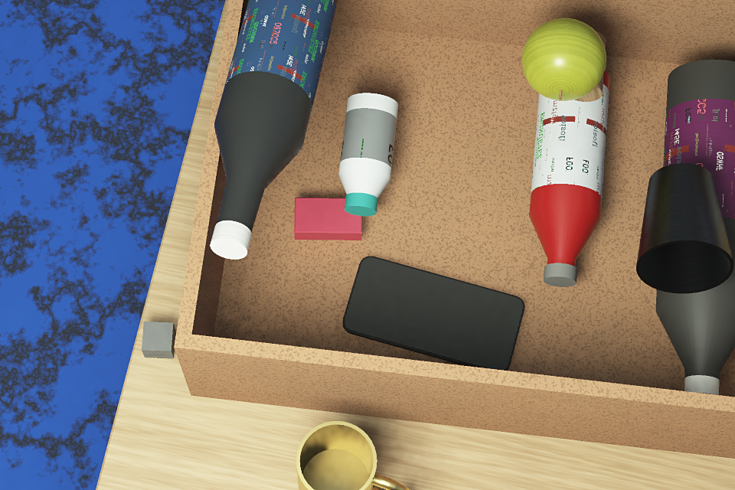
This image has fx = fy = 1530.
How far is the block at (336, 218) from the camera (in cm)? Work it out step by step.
True size: about 6.2 cm
Opposite edges: (295, 218), (361, 218)
Size in pixels = 361 - 295 = 66 px
Depth = focal length * true size / size in pixels = 1530 * 6.2 / 66 = 143.7 cm
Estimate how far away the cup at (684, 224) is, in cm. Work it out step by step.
True size: about 11.3 cm
Opposite edges: (684, 163), (684, 292)
Size in pixels = 292 - 163 = 129 px
Depth = focal length * true size / size in pixels = 1530 * 11.3 / 129 = 134.0 cm
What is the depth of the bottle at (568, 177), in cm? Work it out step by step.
True size: about 6.5 cm
Opposite edges: (532, 175), (603, 180)
Size in pixels = sqrt((603 - 532)^2 + (180 - 175)^2) = 71 px
Depth = focal length * true size / size in pixels = 1530 * 6.5 / 71 = 140.1 cm
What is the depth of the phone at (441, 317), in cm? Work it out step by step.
True size: about 15.9 cm
Opposite edges: (351, 292), (517, 338)
Size in pixels = sqrt((517 - 351)^2 + (338 - 292)^2) = 172 px
Depth = focal length * true size / size in pixels = 1530 * 15.9 / 172 = 141.4 cm
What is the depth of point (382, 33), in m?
1.52
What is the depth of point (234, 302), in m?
1.43
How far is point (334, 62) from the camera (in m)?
1.51
